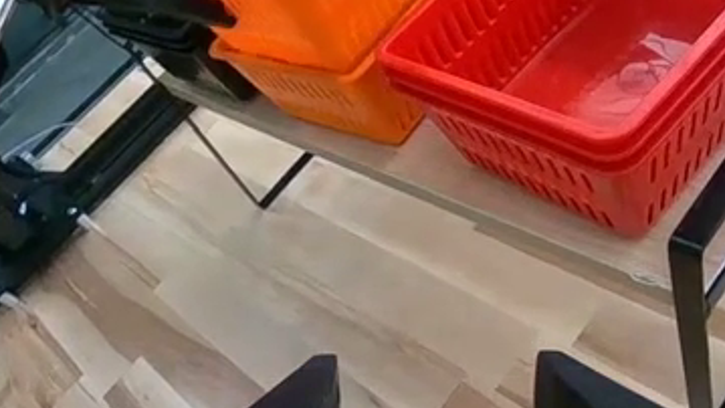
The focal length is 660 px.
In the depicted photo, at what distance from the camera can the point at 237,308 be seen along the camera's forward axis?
53.3 centimetres

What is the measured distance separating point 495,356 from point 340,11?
0.770 feet

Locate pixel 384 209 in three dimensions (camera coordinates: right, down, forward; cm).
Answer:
(1.8, 0.5, 53.5)

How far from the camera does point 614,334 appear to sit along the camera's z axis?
1.253 feet

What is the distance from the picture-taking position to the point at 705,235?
0.195 meters

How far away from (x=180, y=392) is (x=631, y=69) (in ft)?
1.285

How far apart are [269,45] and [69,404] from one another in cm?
39.3

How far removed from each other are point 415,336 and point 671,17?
0.248 metres

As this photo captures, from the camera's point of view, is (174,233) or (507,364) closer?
(507,364)

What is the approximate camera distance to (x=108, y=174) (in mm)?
740

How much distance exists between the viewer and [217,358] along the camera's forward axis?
507 millimetres

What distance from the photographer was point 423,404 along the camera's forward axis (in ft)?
1.328

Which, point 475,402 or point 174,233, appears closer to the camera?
point 475,402

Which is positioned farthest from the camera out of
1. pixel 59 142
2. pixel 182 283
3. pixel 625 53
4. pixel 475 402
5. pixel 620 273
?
pixel 59 142

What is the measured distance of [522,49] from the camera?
0.981ft

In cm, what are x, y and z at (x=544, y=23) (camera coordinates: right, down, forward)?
(8.2, -8.0, 30.2)

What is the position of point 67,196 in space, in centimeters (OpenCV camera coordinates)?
(-32.0, -0.6, 72.6)

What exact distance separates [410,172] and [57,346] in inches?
17.45

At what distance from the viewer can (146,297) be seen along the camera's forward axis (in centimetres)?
59.3

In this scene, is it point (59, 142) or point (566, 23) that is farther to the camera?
point (59, 142)

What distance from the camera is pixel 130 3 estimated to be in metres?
0.296

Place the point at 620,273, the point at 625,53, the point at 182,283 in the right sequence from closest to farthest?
the point at 620,273
the point at 625,53
the point at 182,283

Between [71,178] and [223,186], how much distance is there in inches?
8.54
